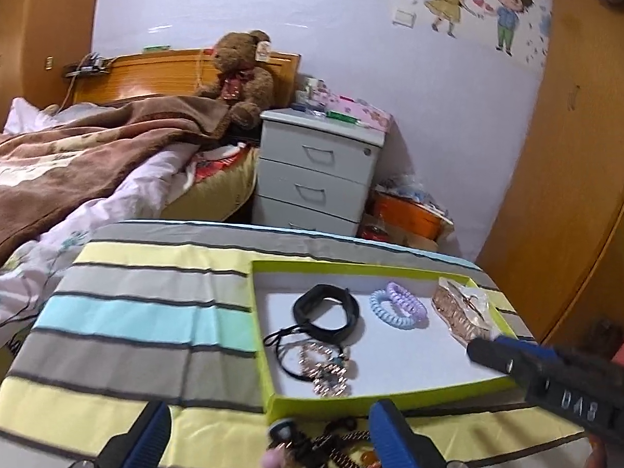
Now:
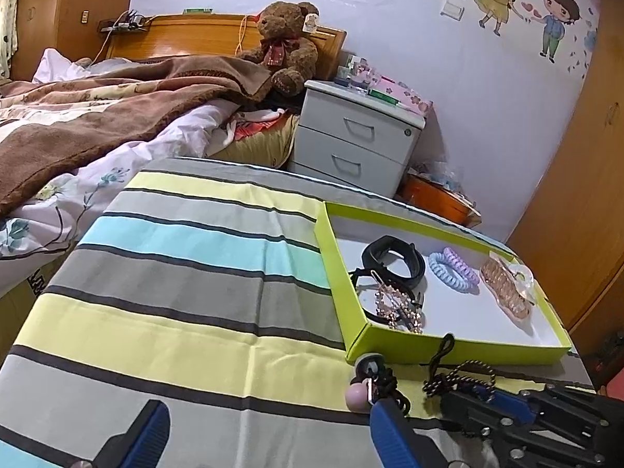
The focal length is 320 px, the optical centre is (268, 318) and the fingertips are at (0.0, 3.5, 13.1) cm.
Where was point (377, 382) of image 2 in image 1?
[291, 446]
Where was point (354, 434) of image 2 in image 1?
out of view
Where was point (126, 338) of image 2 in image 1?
[72, 417]
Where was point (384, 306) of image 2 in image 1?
[308, 364]
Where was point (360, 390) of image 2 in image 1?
[273, 455]
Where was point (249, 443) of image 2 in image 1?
out of view
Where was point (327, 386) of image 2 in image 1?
[244, 452]
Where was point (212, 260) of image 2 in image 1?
[145, 335]
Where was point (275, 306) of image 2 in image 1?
[199, 377]
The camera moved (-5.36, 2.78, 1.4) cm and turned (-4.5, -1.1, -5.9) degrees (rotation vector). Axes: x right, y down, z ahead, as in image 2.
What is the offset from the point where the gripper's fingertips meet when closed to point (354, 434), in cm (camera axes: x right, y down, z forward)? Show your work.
In image 1: out of view, so can't triangulate
Depth ≈ 16.4 cm
Right of the camera ≈ 4.7 cm
Down from the camera ≈ 6.4 cm
Offset = (right, down, depth) - fingertips = (4.7, 6.4, 16.4) - (0.0, 3.5, 13.1) = (4.7, 2.9, 3.3) cm
Between the fingers? no
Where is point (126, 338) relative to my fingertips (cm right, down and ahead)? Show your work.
In image 1: (72, 417)
Lens distortion: too large to triangulate
Depth ≈ 17.5 cm
Right of the camera ≈ -8.4 cm
Down from the camera ≈ 1.2 cm
Offset = (right, down, depth) - fingertips = (-8.4, 1.2, 17.5) - (0.0, 3.5, 13.1) = (-8.4, -2.3, 4.4) cm
Between the fingers? no
